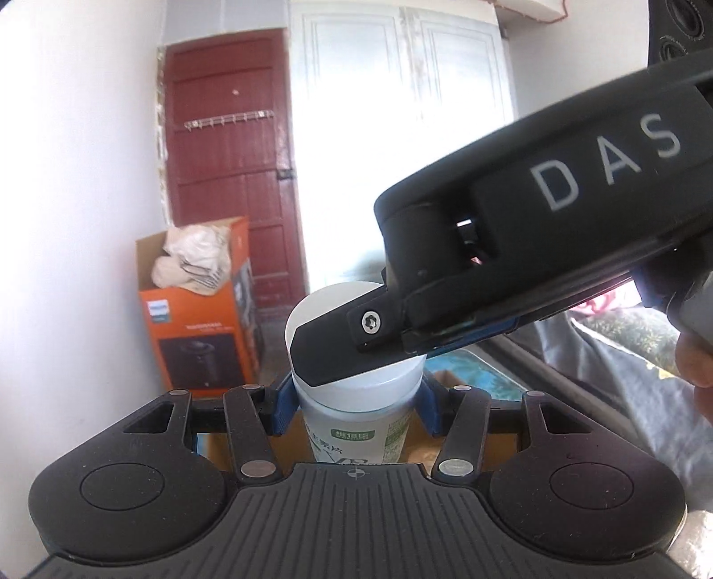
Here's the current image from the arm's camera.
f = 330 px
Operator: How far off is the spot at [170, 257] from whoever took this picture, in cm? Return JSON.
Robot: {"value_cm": 117}
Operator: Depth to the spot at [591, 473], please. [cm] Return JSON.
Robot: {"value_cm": 5}
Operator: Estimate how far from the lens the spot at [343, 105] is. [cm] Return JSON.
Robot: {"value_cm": 174}
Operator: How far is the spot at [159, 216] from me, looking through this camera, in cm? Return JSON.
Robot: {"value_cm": 156}
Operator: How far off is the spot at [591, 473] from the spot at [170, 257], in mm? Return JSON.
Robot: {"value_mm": 1384}
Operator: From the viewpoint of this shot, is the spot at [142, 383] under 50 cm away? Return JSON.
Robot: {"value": false}
